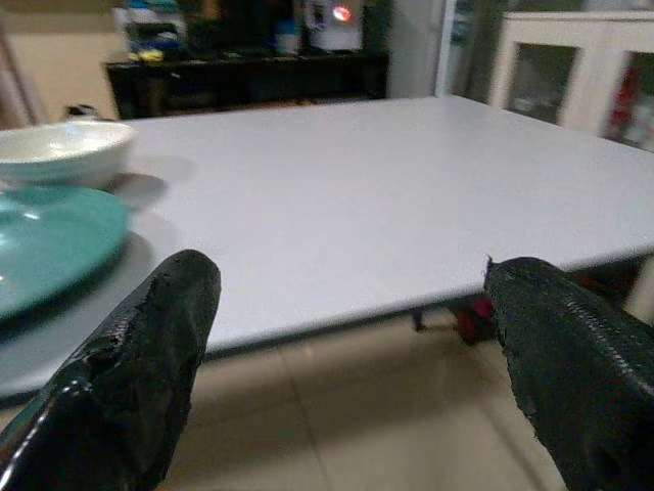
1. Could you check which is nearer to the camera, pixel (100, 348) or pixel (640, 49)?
pixel (100, 348)
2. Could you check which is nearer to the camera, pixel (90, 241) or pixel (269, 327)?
pixel (269, 327)
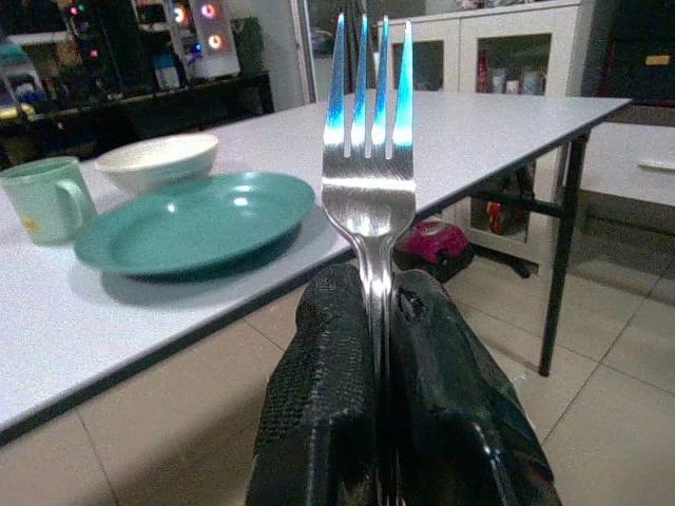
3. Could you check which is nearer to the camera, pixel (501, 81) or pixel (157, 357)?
pixel (157, 357)
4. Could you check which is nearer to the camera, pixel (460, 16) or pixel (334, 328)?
pixel (334, 328)
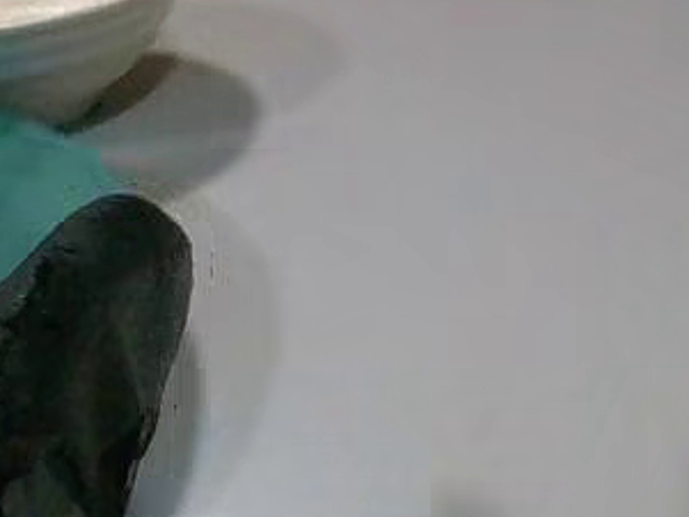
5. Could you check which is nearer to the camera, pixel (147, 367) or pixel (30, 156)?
pixel (147, 367)
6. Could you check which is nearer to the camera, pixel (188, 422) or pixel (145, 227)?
pixel (145, 227)
